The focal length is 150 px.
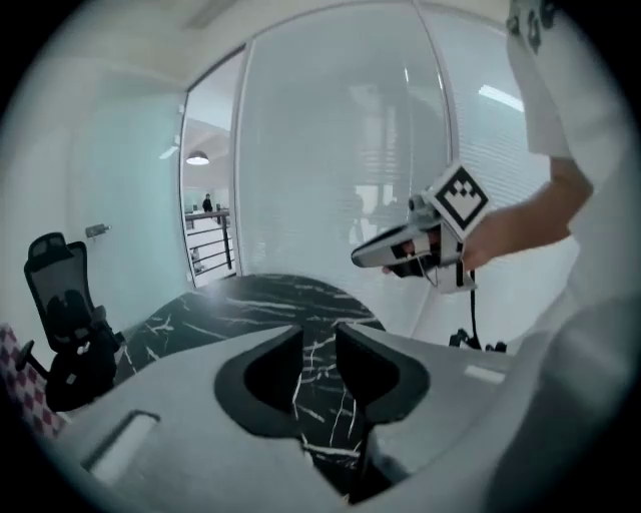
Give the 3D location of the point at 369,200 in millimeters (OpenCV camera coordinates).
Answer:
(216, -223, 612)

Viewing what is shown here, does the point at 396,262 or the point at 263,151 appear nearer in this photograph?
the point at 396,262

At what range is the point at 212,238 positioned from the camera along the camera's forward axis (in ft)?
6.443

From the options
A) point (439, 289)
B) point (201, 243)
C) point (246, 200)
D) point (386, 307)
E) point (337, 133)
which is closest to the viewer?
point (439, 289)

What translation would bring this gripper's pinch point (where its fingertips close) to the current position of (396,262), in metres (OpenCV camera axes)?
(0.093, -0.041, 0.074)

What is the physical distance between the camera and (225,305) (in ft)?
1.630

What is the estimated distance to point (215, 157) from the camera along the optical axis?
182.2 centimetres

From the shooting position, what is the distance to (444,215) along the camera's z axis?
13.0 cm

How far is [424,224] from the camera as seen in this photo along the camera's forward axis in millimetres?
169

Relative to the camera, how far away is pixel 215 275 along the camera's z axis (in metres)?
2.039

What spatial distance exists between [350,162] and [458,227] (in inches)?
23.45

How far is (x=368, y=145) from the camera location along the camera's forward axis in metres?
0.549

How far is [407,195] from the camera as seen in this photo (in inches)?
21.66

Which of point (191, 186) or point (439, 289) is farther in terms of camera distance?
point (191, 186)

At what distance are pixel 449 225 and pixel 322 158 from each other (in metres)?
0.654

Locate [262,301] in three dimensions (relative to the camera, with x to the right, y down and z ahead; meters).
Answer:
(-0.214, 0.187, 0.550)

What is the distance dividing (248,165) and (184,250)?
137.5 cm

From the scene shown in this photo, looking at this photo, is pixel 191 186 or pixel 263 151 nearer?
pixel 263 151

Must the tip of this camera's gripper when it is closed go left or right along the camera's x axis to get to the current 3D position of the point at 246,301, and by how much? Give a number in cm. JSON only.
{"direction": "left", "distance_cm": 28.4}

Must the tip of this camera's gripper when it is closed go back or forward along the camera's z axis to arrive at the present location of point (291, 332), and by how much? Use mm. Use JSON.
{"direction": "back", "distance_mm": 24}

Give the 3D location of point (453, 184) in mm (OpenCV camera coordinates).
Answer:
(146, -74, 123)

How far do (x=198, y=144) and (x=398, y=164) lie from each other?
9.833 feet

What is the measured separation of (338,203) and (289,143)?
403 mm

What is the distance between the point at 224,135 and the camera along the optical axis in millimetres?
1673

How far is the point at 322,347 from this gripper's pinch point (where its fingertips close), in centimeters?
32.8

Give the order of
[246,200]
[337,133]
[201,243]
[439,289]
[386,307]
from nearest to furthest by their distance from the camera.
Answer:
[439,289]
[337,133]
[386,307]
[246,200]
[201,243]

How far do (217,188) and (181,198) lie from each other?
30.32 inches
